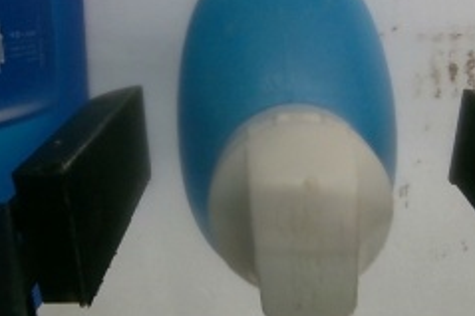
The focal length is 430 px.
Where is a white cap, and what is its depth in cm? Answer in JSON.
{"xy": [301, 199], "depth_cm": 6.8}
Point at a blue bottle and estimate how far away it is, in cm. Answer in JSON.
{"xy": [289, 114], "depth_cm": 7.8}
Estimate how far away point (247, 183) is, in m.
0.071
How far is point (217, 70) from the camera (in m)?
0.093
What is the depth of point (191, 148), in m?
0.096
